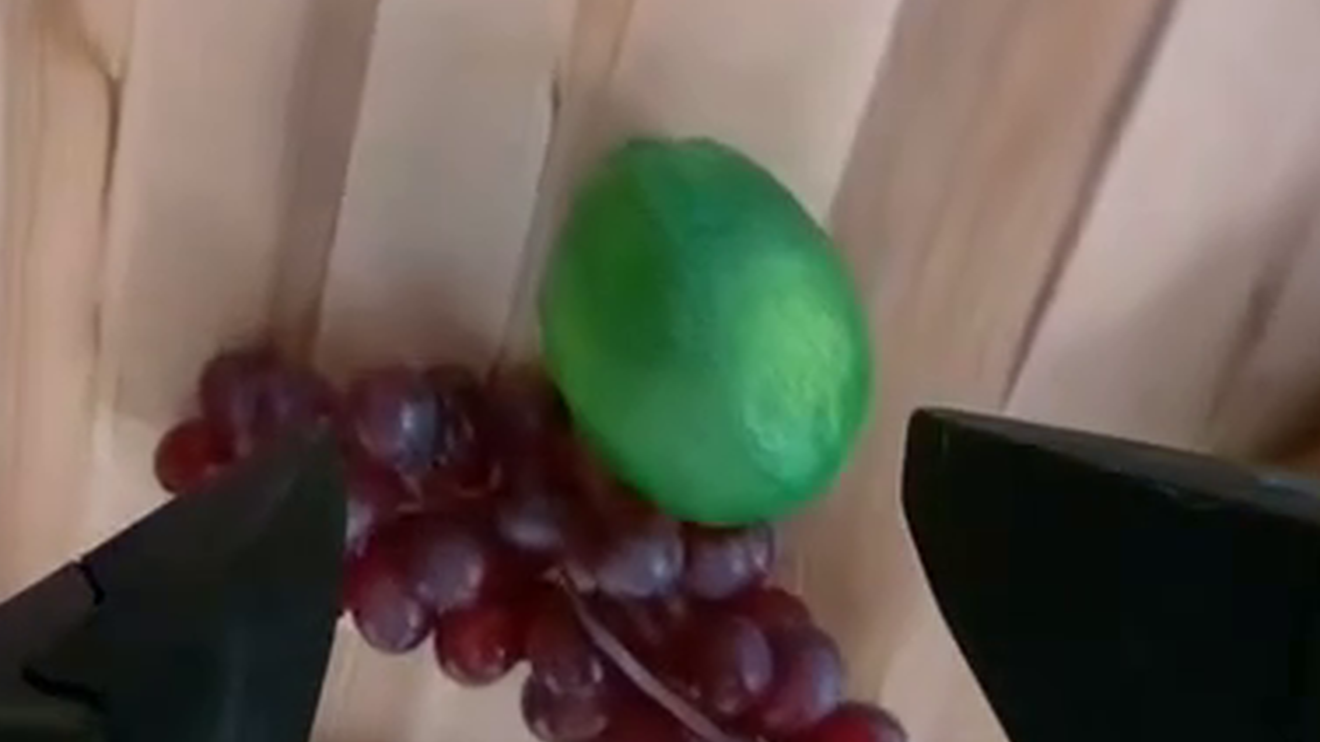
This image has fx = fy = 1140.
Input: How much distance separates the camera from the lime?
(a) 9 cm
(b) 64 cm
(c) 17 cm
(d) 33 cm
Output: c
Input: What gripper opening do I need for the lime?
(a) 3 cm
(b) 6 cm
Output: b
